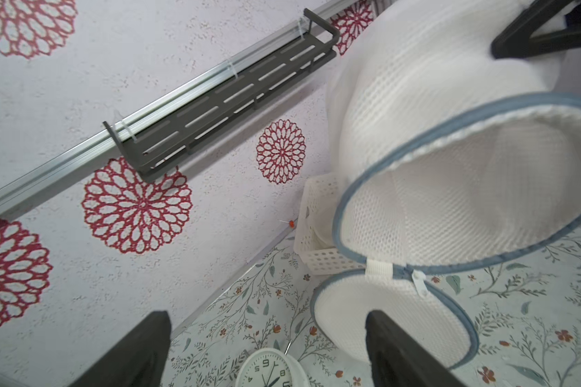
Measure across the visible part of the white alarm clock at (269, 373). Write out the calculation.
Physical size ≈ 10.5 cm
Opposite edges: (238, 373), (305, 373)
Size in pixels = 305 − 238 = 67 px
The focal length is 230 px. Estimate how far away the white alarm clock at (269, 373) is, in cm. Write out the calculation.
Distance from the camera = focal length × physical size ÷ size in pixels = 230 × 10.5 ÷ 67 = 36.0 cm
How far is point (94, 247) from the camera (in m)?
0.48
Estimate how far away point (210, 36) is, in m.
0.47
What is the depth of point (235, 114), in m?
0.44
